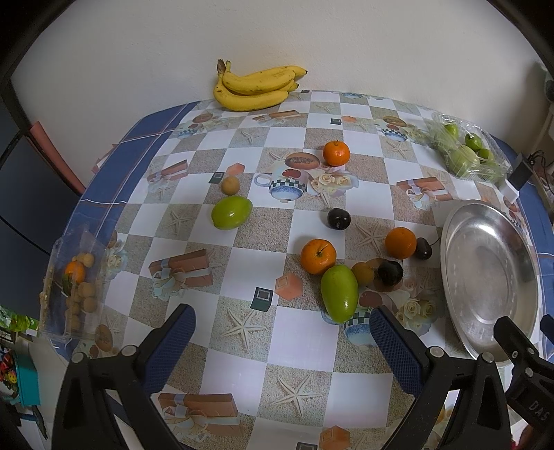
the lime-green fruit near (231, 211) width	2.1 in
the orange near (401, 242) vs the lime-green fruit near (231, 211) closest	the orange
